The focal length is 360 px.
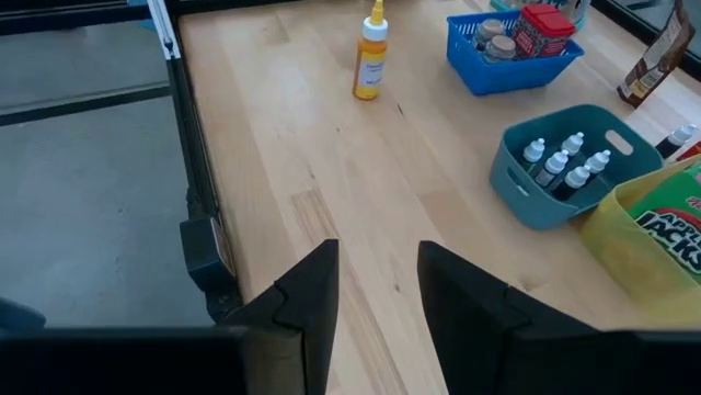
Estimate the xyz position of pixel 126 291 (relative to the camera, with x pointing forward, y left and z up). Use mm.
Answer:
(1109, 695, -300)

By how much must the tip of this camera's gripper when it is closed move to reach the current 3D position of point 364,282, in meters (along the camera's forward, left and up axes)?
(0.211, -0.004, -0.059)

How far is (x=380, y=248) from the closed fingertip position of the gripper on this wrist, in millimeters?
234

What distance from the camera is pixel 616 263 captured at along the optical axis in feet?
1.087

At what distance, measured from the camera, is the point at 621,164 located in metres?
0.389

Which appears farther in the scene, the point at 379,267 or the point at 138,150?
the point at 138,150

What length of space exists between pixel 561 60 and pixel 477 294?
0.497 m

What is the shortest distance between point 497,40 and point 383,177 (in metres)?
0.242

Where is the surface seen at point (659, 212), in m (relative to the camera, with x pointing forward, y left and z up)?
(0.286, -0.253, -0.014)

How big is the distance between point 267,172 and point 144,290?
977mm

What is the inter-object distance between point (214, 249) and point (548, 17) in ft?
1.576

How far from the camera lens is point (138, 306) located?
3.566 feet

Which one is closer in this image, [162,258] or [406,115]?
[406,115]

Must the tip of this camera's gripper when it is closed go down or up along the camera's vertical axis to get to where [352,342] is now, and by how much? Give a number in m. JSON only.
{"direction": "down", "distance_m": 0.102}

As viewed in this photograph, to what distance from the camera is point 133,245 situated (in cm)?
119.4

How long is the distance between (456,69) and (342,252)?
32.7 cm

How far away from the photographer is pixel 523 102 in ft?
1.577

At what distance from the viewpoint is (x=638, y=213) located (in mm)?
303

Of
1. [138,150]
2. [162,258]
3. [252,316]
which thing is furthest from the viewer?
[138,150]

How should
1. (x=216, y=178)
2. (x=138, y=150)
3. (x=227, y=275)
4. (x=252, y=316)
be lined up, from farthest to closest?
(x=138, y=150) → (x=216, y=178) → (x=227, y=275) → (x=252, y=316)

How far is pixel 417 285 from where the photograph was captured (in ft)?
1.055

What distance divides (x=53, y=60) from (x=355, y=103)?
6.310ft

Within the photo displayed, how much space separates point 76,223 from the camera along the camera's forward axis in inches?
48.09

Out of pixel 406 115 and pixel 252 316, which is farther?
pixel 406 115

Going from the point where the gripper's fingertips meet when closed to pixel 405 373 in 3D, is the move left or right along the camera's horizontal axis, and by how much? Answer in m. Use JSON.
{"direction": "right", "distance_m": 0.035}

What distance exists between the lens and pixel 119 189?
1309 millimetres

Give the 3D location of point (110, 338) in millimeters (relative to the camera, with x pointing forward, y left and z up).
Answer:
(33, 23, -14)
